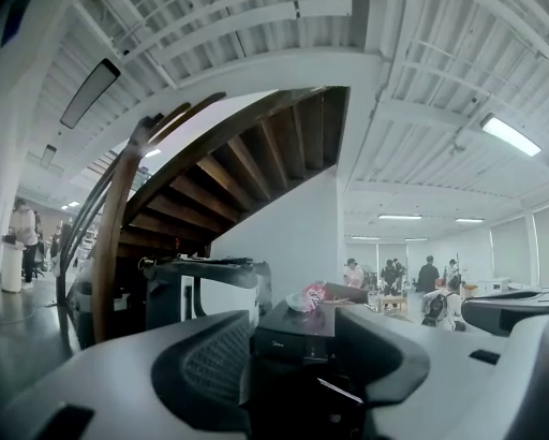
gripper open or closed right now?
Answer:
The gripper looks open, with a wide gap between its jaws.
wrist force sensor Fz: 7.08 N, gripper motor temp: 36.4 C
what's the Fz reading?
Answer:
7.08 N
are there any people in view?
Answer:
Yes, there are several people in the background.
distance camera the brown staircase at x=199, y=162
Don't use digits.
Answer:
one hundred twenty-nine centimetres
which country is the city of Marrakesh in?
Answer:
Morocco
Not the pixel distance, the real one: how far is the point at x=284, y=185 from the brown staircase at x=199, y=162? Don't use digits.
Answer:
one hundred twenty-six centimetres
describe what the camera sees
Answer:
A wide-angle view of a bright white indoor space with a brown wooden staircase, a dark box with a pinkish-red item on top between the gripper's jaws, and people in the background.
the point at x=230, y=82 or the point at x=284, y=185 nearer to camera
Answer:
the point at x=230, y=82
